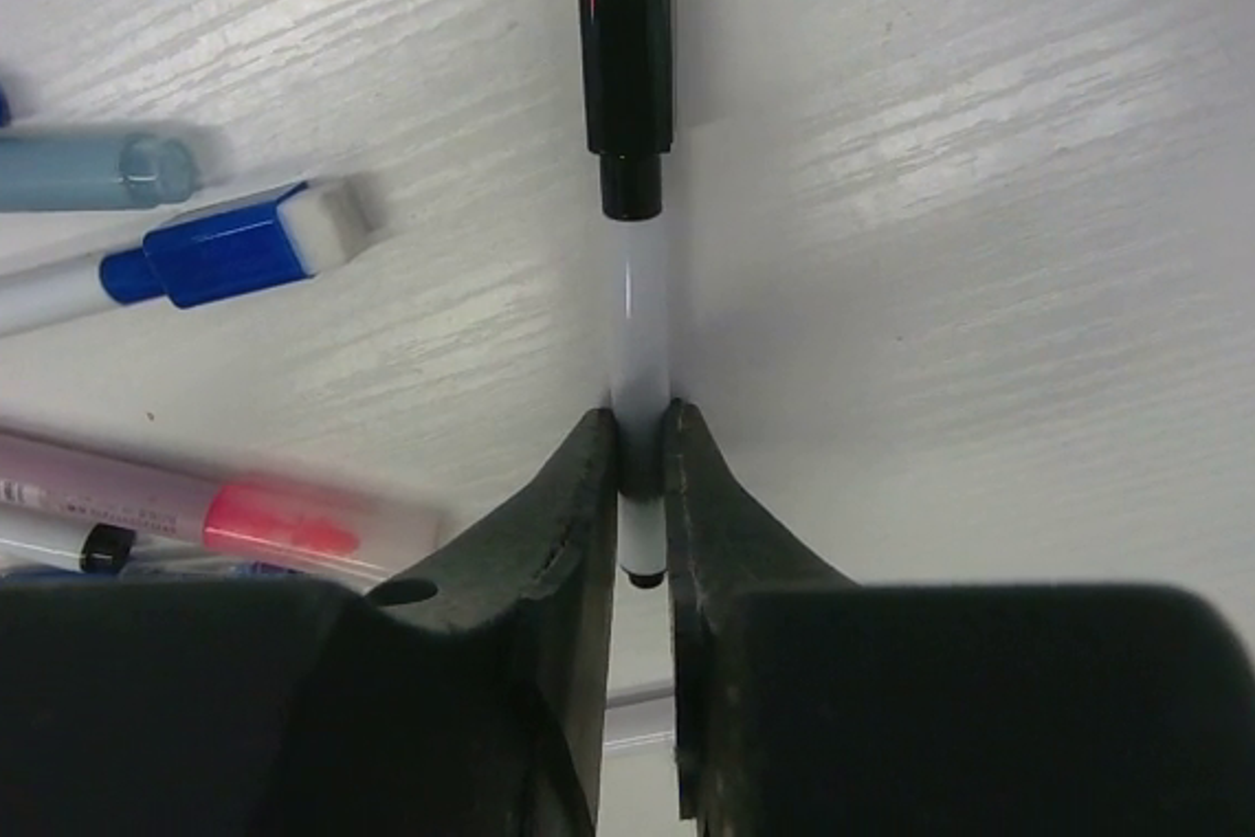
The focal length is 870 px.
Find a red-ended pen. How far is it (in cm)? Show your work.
Pixel: (278, 519)
Edges: (190, 542), (203, 478)
Span in the image = √((203 - 190)² + (542 - 478)²) = 65 px
Real span ≈ 1.1 cm
Depth = focal length × real span / span in the image = 870 × 1.1 / 65 = 14.7 cm
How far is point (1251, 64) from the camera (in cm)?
12.4
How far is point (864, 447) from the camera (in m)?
0.152
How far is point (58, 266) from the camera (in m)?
0.136
